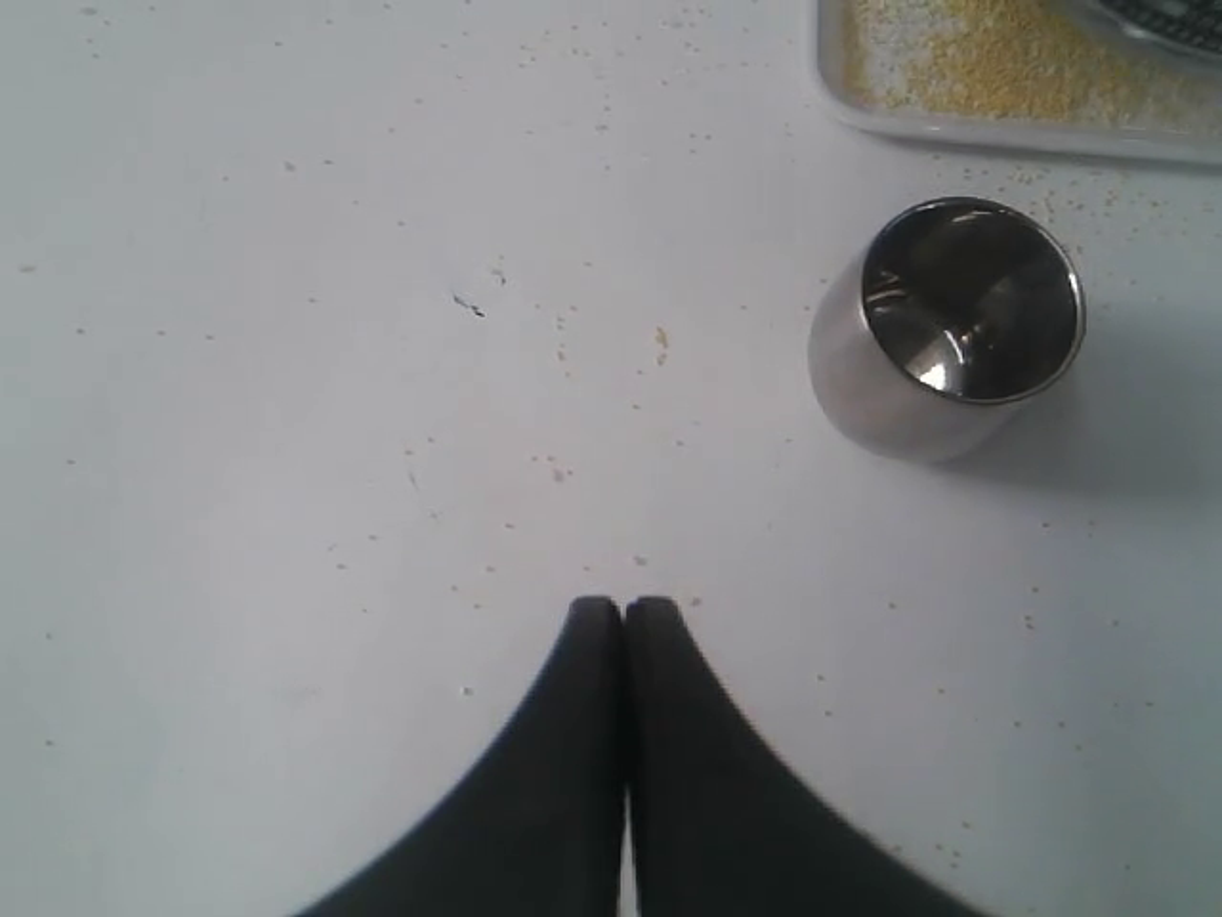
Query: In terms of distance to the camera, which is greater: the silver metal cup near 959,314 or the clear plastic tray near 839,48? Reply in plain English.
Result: The clear plastic tray is the farther one.
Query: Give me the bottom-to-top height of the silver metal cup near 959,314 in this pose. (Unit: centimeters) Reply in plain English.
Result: It's 7.4 centimeters tall.
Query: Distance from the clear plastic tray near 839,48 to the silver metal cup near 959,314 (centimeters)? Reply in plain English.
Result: It's about 12.9 centimeters.
